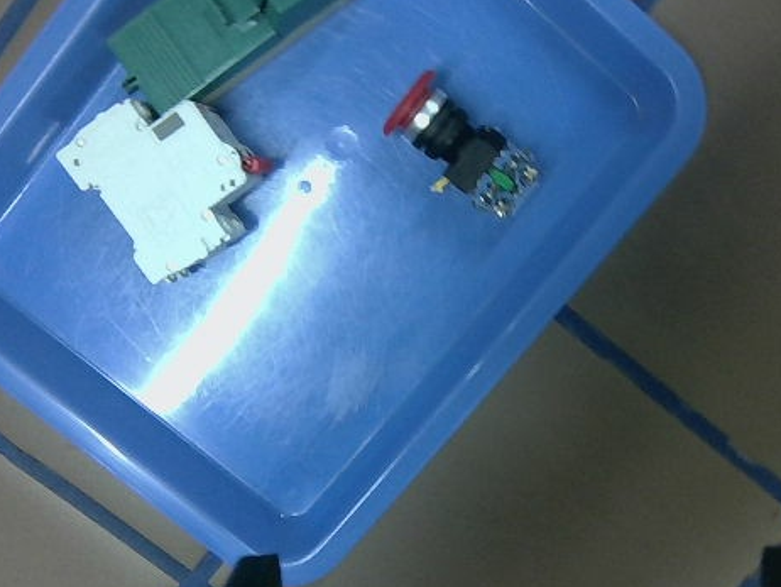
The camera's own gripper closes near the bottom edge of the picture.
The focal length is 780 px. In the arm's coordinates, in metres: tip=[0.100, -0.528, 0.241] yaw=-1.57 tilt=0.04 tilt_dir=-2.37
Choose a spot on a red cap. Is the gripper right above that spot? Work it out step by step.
Red cap: pixel (418, 95)
Spot straight below the gripper: (464, 334)
Offset right in the image ≈ -0.021 m
Offset up in the image ≈ 0.117 m
Image right, in the arm's axes = (cos(yaw), sin(yaw)) = (cos(-1.57), sin(-1.57)) = (0.001, -1.000)
Image up, in the arm's axes = (-sin(yaw), cos(yaw)) = (1.000, 0.001)
Move = offset right × image right + offset up × image up = -0.021 × (0.001, -1.000) + 0.117 × (1.000, 0.001) = (0.117, 0.021) m
New position = tip + move = (0.100, -0.528) + (0.117, 0.021) = (0.217, -0.507) m
Distance to move = √(0.117² + 0.021²) = 0.119 m
Lined up (within 0.02 m)? 0.119 ≥ 0.02, so no
